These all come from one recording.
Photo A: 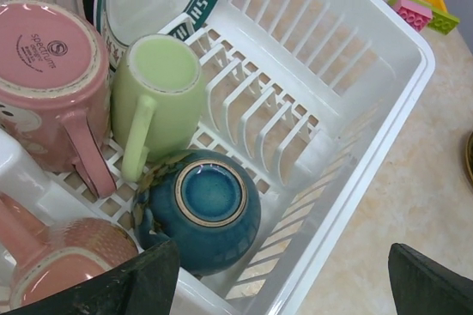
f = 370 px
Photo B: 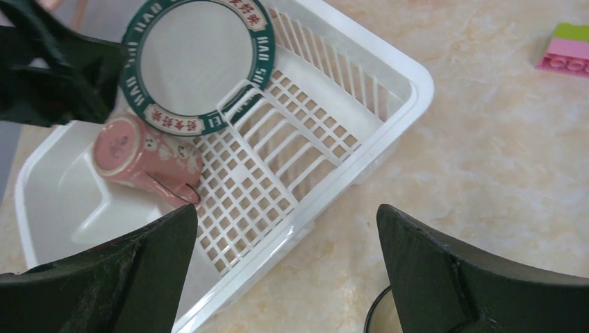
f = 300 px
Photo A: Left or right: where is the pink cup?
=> left
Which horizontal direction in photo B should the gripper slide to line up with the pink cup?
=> left
